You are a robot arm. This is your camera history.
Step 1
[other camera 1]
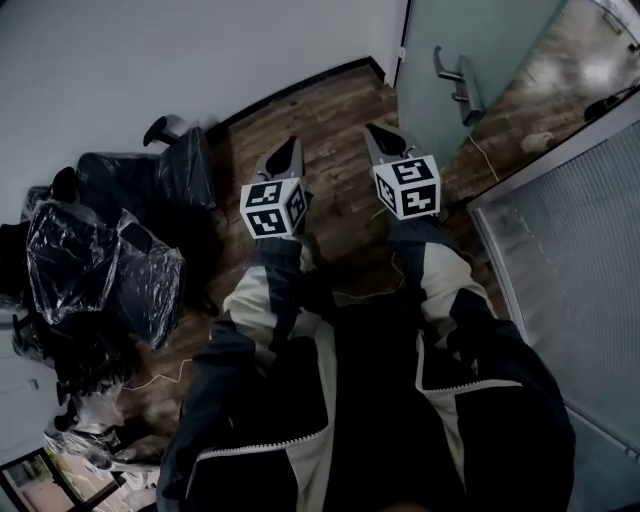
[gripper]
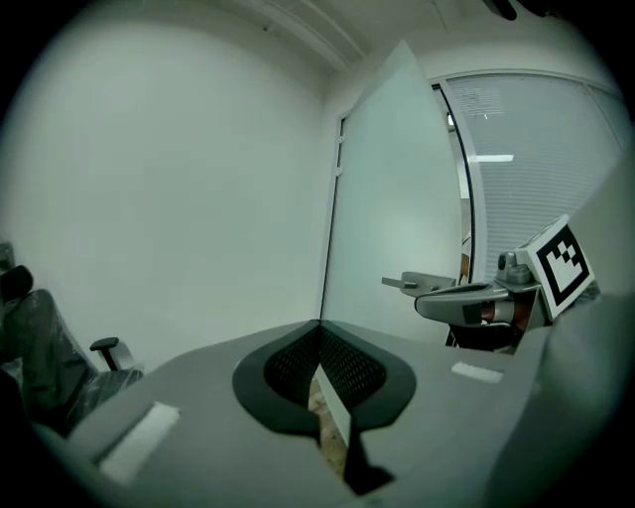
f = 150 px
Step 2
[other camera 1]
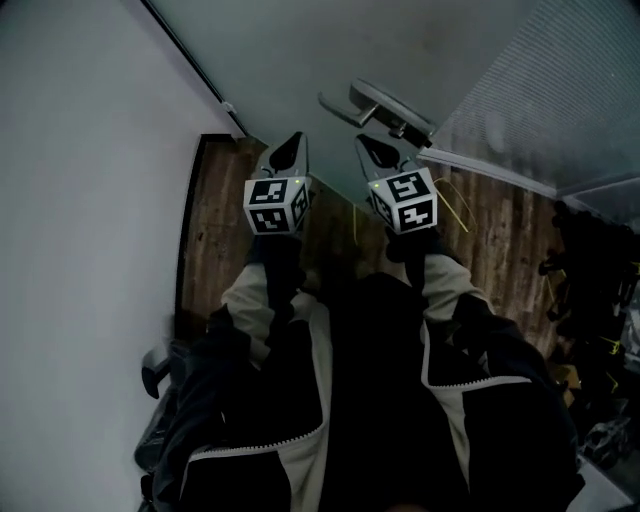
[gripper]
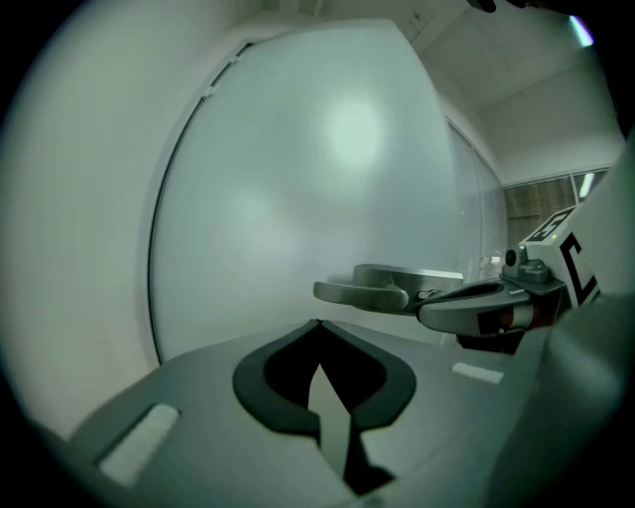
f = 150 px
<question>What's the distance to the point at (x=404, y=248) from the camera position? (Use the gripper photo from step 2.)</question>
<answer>25.4 inches, roughly.</answer>
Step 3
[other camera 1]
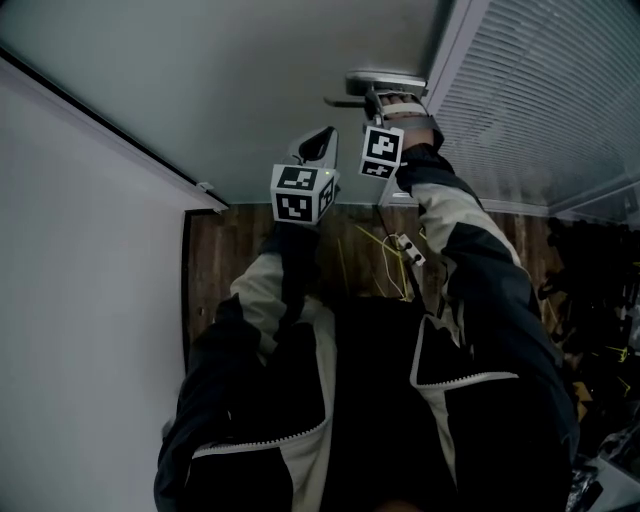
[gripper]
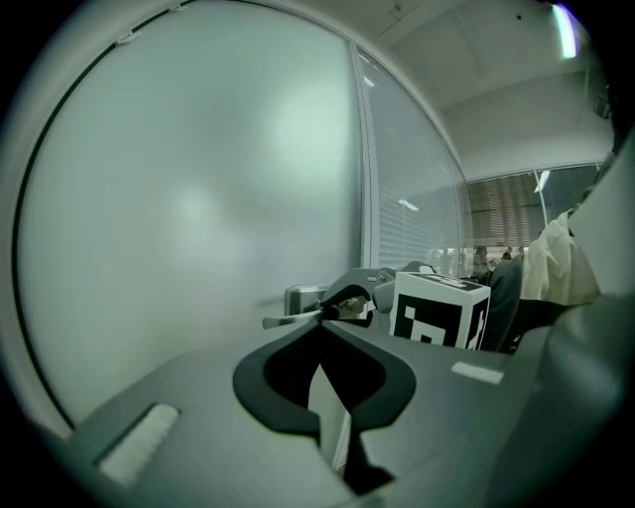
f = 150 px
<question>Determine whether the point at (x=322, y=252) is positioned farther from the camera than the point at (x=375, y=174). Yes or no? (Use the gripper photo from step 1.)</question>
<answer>yes</answer>
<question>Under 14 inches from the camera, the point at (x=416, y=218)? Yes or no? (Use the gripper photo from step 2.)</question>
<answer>no</answer>
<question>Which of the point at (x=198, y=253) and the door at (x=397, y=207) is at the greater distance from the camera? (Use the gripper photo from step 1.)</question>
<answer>That's the door at (x=397, y=207).</answer>
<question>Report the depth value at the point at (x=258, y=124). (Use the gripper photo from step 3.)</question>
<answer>Its depth is about 9.4 inches.</answer>
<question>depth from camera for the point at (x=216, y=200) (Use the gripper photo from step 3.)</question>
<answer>8.5 inches from the camera.</answer>
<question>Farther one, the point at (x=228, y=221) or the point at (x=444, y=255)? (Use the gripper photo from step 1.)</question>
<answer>I'd go with the point at (x=228, y=221).</answer>
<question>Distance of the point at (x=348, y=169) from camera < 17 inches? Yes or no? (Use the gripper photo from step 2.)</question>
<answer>no</answer>
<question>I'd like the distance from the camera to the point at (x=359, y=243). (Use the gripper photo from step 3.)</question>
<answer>14.3 inches or so.</answer>
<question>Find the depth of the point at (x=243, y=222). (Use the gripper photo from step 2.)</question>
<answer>That's 18.8 inches.</answer>
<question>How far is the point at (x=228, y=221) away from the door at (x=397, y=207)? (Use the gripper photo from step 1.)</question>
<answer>Somewhere around 36.2 inches.</answer>
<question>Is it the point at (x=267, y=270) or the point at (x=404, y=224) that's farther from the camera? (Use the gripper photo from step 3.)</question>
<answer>The point at (x=404, y=224), it's more distant.</answer>
